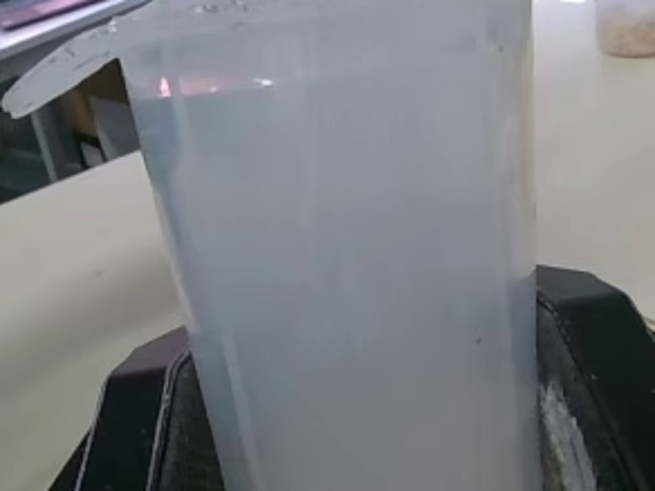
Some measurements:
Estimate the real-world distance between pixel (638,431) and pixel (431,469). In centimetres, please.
around 2.0 centimetres
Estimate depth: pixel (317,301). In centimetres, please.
around 7.2 centimetres
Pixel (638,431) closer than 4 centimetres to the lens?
no
